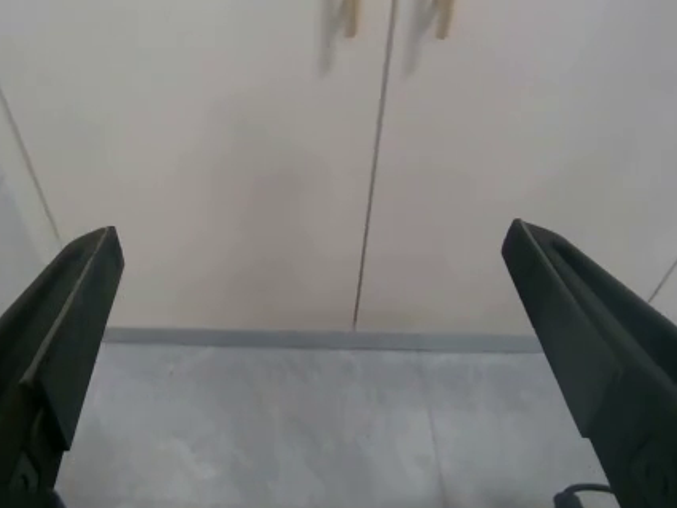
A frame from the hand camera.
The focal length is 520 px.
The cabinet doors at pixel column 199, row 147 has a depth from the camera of 54.3 cm.
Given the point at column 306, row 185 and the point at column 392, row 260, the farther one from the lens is the point at column 392, row 260.
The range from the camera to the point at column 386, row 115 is 54.0 cm.
